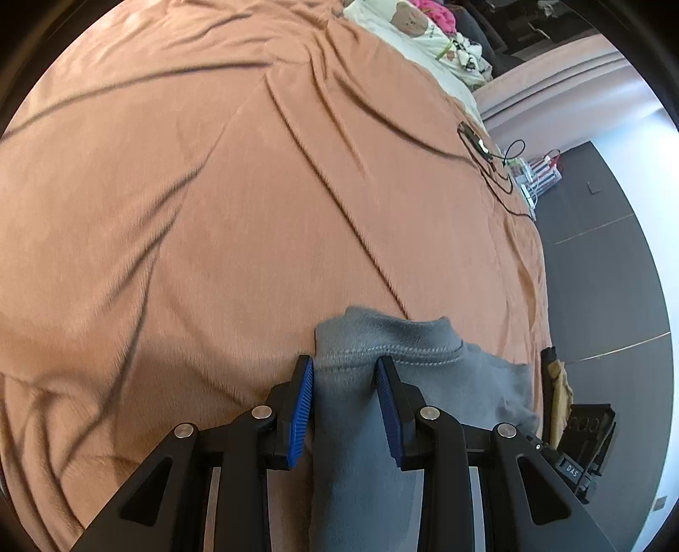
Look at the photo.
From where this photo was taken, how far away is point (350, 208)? I'd say 17.7 cm.
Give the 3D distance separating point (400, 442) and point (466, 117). Roughly 79.2 cm.
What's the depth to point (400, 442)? The camera is 6.7 cm from point (400, 442).
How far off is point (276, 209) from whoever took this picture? Somewhere near 13.8 cm.
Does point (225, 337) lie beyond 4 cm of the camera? yes
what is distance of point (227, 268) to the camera Looks like 11.2 cm.
